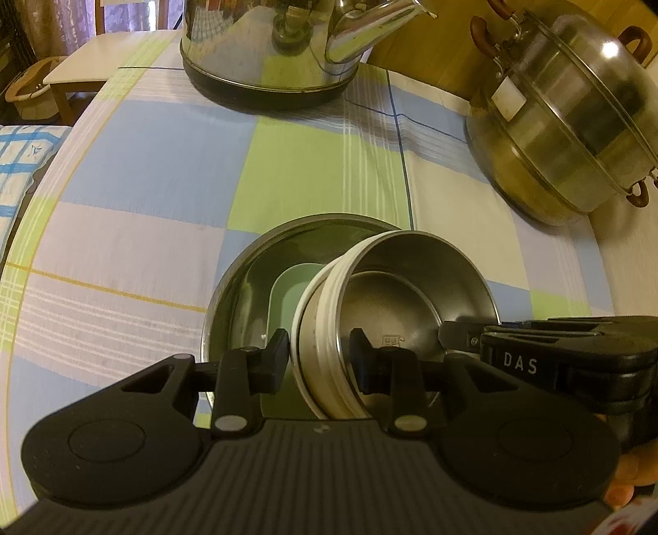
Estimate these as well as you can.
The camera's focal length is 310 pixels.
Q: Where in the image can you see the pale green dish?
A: 288,292
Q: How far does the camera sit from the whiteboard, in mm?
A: no whiteboard visible
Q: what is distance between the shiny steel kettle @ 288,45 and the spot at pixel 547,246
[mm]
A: 413 millimetres
